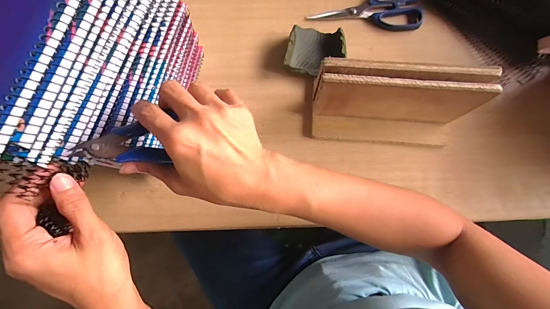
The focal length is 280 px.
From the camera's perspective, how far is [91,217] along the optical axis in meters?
0.219

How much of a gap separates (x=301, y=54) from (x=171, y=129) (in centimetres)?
26.4

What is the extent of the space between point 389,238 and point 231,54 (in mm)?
341

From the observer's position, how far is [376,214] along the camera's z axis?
0.823 feet

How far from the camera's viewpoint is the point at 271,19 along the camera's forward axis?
0.436 m

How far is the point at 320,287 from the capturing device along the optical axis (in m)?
0.408

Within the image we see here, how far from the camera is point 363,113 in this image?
369mm

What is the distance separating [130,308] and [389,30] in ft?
1.610

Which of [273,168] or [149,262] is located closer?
[273,168]

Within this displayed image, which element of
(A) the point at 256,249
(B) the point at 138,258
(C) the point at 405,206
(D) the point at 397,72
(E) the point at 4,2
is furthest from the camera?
(B) the point at 138,258

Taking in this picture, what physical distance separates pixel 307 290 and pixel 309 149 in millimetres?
224

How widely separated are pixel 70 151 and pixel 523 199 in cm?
54.1

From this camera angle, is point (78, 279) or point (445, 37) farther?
point (445, 37)

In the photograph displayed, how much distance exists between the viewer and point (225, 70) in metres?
0.425

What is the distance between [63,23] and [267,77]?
0.889 feet

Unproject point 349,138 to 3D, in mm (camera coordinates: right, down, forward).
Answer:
(105, -23, 387)

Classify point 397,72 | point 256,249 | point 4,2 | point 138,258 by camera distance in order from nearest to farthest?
point 4,2 → point 397,72 → point 256,249 → point 138,258

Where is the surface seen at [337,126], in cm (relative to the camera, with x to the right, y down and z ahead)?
(8.9, -4.0, 38.9)

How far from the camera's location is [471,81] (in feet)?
1.004

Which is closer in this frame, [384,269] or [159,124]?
[159,124]

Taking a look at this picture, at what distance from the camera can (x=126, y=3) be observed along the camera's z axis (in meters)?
0.232

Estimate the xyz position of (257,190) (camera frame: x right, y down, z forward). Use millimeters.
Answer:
(-14, 29, 224)

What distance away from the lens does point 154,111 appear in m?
0.215
